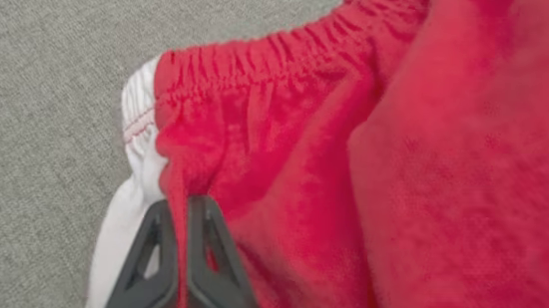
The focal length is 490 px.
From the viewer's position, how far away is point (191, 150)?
11.9 centimetres

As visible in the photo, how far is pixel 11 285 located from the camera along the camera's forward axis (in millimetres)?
136

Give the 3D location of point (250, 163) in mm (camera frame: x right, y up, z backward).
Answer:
(-6, -2, -121)

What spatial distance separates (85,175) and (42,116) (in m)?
0.030

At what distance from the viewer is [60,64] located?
17.8 centimetres

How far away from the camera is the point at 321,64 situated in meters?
0.132

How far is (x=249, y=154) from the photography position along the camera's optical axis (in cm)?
12.2

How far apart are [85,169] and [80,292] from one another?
0.131 feet

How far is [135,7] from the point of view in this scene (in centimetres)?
20.1

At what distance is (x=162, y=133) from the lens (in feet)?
0.394

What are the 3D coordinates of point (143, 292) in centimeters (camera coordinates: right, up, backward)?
(-2.0, -2.1, -7.4)

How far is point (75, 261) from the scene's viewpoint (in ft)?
0.466

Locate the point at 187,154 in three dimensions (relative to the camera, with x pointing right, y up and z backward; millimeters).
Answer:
(-21, 0, -117)

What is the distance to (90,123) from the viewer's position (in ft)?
0.546

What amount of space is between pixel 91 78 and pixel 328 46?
3.59 inches
